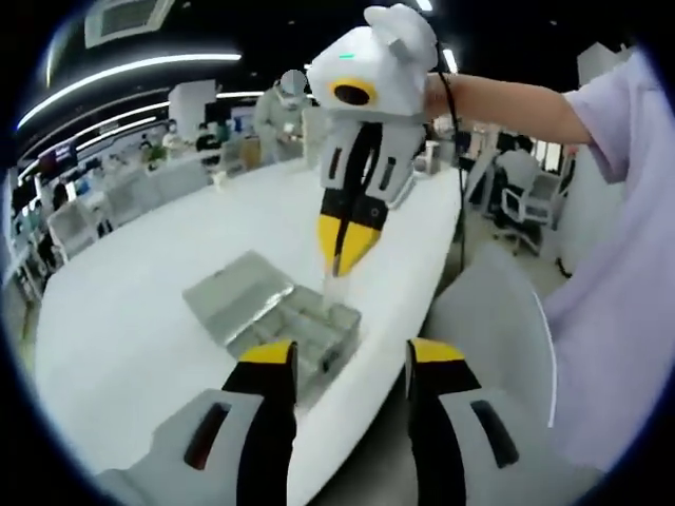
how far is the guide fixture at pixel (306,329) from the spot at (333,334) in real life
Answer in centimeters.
About 4.1 centimeters, straight-line.
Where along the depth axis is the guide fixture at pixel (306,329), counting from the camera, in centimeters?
Somewhere near 29.0 centimeters.
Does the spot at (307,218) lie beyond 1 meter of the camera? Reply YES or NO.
NO.
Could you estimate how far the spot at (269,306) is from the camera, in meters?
Somewhere near 0.326 meters.
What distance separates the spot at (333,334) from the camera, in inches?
The camera is 10.8 inches from the spot at (333,334).
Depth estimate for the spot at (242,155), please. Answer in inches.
It's 108.1 inches away.
